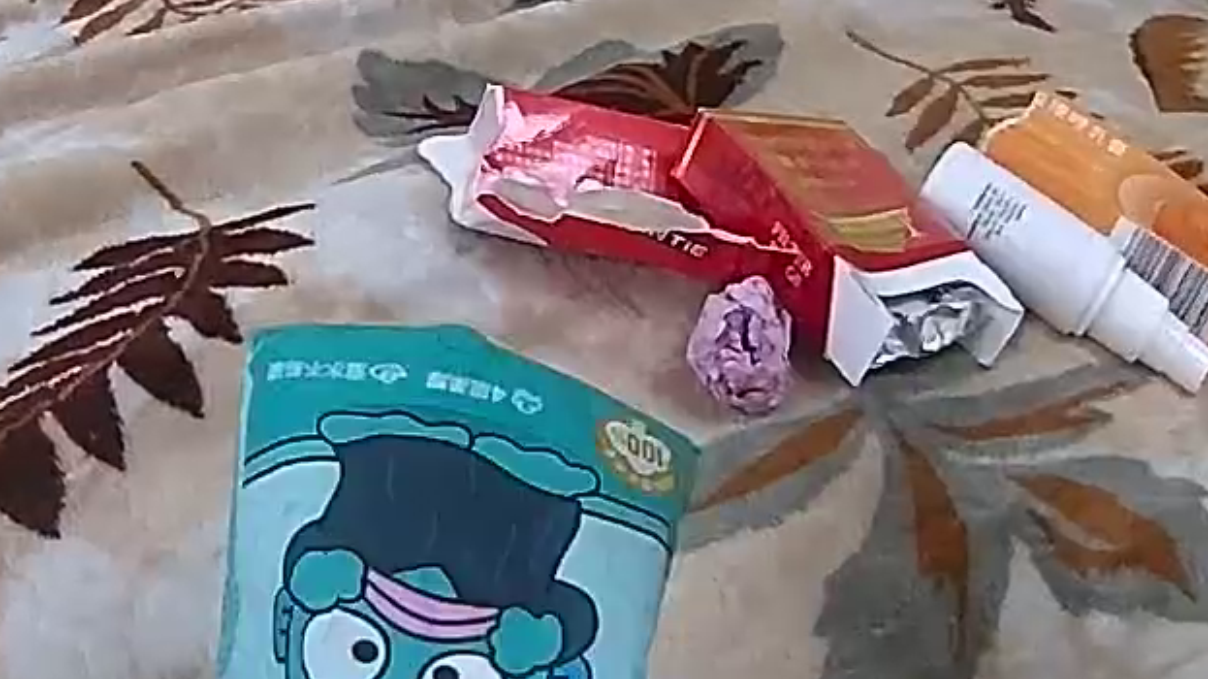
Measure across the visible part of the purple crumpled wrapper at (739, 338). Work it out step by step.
Actual size: about 3.0 cm
Opposite edges: (739, 282), (739, 412)
Apparent size = 412 - 282 = 130 px
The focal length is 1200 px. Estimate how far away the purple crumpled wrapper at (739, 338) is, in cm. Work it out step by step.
Depth = focal length * actual size / apparent size = 1200 * 3.0 / 130 = 27.7 cm
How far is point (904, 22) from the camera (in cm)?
45.8
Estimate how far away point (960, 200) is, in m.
0.300
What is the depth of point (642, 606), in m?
0.110
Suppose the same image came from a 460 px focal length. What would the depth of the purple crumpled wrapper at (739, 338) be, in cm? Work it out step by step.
Depth = focal length * actual size / apparent size = 460 * 3.0 / 130 = 10.6 cm
